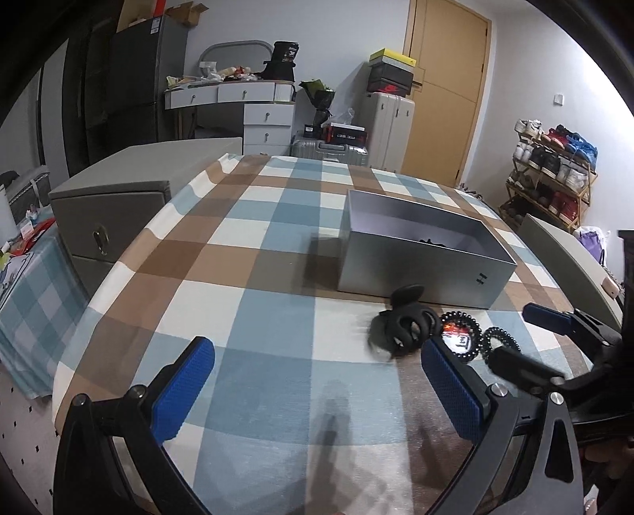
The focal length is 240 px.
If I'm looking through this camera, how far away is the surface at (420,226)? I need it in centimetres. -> 27.4 cm.
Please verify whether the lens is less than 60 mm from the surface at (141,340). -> No.
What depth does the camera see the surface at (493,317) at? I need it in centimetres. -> 21.7 cm.
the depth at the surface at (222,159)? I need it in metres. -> 0.442 m.
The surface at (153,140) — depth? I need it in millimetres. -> 1315 mm.
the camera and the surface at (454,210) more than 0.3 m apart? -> Yes.
